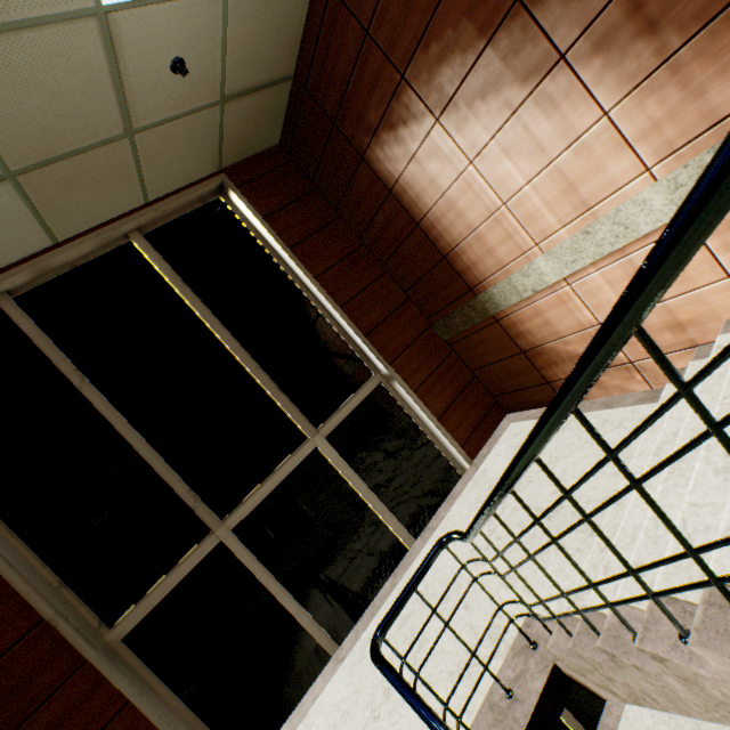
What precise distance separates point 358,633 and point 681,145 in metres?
4.95

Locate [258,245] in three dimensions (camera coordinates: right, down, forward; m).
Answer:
(-1.40, -1.56, 4.78)

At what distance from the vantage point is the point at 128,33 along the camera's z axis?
263cm

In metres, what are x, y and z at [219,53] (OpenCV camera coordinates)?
(-1.30, -2.80, 3.27)

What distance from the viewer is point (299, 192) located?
16.4 ft

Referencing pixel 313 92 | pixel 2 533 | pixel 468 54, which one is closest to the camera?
pixel 468 54

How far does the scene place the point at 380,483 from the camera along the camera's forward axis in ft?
15.1

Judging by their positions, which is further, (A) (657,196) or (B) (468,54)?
(B) (468,54)

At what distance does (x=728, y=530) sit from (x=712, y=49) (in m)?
2.63

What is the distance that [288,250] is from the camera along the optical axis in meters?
4.70

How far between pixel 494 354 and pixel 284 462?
2994 mm

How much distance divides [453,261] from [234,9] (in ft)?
9.97

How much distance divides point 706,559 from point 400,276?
13.9ft

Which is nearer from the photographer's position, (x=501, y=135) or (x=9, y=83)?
(x=9, y=83)

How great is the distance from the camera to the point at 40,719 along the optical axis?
9.47ft

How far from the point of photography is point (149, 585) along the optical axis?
349 cm

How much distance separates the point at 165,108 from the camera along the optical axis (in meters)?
3.35

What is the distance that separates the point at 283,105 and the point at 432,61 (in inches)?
84.4

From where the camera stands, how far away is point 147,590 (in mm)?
3475

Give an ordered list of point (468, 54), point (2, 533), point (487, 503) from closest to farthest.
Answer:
1. point (487, 503)
2. point (468, 54)
3. point (2, 533)

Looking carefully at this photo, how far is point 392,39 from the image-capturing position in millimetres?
3230

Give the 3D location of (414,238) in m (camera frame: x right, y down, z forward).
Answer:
(0.61, -1.56, 4.51)

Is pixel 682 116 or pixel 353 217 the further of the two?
pixel 353 217
